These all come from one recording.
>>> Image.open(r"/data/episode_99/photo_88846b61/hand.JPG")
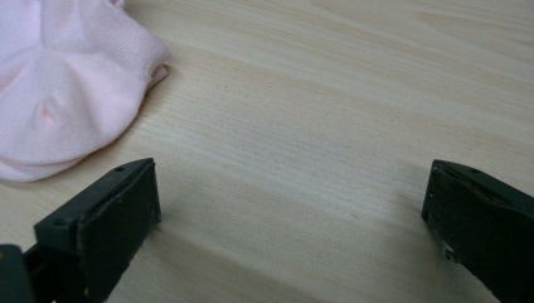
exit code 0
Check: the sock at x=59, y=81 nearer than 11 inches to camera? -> yes
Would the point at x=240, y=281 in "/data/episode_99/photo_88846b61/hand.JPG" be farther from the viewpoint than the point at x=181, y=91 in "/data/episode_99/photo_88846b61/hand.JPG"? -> no
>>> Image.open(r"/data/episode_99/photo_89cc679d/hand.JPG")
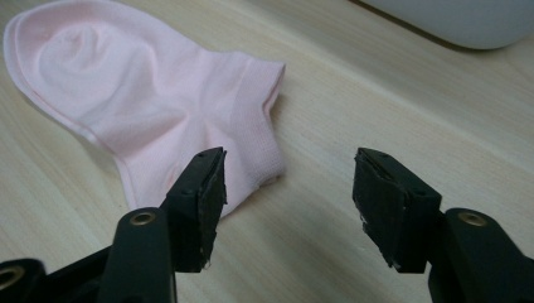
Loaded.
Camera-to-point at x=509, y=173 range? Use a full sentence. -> In camera coordinates, the point at x=509, y=173 has a depth of 5.6 inches.
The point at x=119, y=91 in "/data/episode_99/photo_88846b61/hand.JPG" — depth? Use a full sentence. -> The point at x=119, y=91 in "/data/episode_99/photo_88846b61/hand.JPG" has a depth from the camera of 5.1 inches.
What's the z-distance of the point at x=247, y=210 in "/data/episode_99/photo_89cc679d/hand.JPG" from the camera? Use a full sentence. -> The point at x=247, y=210 in "/data/episode_99/photo_89cc679d/hand.JPG" has a depth from the camera of 5.1 inches.
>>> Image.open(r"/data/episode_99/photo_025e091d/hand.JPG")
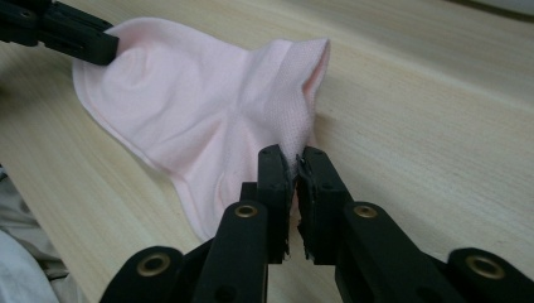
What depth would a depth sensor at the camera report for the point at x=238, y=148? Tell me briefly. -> The point at x=238, y=148 is at a depth of 4.6 inches.
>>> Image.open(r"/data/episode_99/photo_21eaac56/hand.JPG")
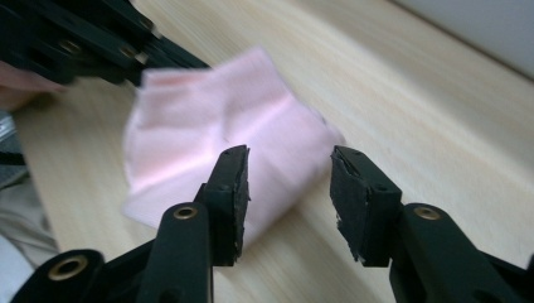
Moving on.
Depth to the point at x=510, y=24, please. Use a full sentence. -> The camera is separated from the point at x=510, y=24 by 5.1 inches.
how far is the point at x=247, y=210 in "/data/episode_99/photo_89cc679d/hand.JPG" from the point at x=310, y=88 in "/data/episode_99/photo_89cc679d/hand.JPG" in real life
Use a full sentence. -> The distance separating the point at x=310, y=88 in "/data/episode_99/photo_89cc679d/hand.JPG" and the point at x=247, y=210 in "/data/episode_99/photo_89cc679d/hand.JPG" is roughly 2.9 inches.
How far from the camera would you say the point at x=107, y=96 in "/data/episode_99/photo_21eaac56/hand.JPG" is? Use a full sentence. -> The estimated depth of the point at x=107, y=96 in "/data/episode_99/photo_21eaac56/hand.JPG" from the camera is 7.4 inches.
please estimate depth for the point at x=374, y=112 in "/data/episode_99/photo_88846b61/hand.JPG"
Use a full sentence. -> Measured from the camera, the point at x=374, y=112 in "/data/episode_99/photo_88846b61/hand.JPG" is 5.2 inches away.
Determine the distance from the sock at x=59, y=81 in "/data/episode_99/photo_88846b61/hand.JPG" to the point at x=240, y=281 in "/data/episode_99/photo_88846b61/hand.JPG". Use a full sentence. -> The distance of the sock at x=59, y=81 in "/data/episode_99/photo_88846b61/hand.JPG" from the point at x=240, y=281 in "/data/episode_99/photo_88846b61/hand.JPG" is about 4.8 inches.
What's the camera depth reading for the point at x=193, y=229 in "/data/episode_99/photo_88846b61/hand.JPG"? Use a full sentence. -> The range from the camera to the point at x=193, y=229 in "/data/episode_99/photo_88846b61/hand.JPG" is 4.3 inches.
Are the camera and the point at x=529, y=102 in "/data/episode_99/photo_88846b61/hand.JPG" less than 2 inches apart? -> no
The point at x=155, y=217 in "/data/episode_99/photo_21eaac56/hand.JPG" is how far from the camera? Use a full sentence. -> Looking through the camera, the point at x=155, y=217 in "/data/episode_99/photo_21eaac56/hand.JPG" is about 5.0 inches away.
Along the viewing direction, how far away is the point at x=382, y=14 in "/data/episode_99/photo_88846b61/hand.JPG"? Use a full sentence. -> The z-distance from the camera to the point at x=382, y=14 in "/data/episode_99/photo_88846b61/hand.JPG" is 6.4 inches.
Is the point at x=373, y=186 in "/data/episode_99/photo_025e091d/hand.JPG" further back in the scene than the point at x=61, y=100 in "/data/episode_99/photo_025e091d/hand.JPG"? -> no
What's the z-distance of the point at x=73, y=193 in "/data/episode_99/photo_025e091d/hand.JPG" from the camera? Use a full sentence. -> The point at x=73, y=193 in "/data/episode_99/photo_025e091d/hand.JPG" has a depth from the camera of 6.4 inches.
